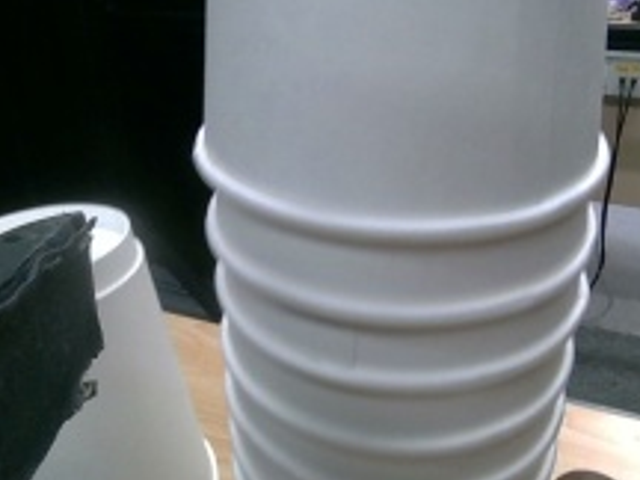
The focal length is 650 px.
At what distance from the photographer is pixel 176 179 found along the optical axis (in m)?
1.589

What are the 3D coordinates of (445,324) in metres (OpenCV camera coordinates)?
(0.023, 0.015, 0.116)

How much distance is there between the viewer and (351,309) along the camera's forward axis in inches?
4.61

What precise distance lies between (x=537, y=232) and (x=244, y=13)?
0.064 metres

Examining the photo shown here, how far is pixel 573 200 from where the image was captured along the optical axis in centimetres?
11.5

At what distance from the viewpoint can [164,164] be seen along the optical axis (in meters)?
1.581

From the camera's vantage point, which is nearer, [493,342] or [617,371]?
[493,342]

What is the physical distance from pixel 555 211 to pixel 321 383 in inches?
2.15

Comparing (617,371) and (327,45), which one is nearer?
(327,45)

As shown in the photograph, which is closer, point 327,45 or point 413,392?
point 327,45

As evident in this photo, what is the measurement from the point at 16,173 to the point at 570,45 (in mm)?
1461

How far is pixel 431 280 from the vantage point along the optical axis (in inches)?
4.44

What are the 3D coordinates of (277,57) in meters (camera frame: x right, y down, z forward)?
(-0.007, -0.030, 0.106)

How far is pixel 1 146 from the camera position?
1.336 m

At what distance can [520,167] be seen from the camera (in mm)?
107

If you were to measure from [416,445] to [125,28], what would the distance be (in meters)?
1.493

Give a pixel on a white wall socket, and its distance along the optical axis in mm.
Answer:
[629, 75], 1358 mm

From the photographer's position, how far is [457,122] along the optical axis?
0.332ft
